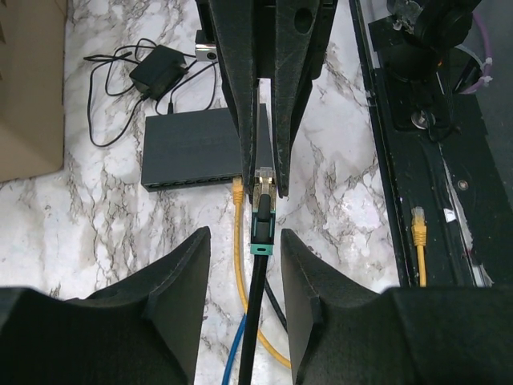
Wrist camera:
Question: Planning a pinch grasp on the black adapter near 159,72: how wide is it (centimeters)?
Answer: 5.3

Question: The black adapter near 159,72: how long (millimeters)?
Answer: 81

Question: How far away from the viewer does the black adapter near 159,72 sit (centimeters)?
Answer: 43.2

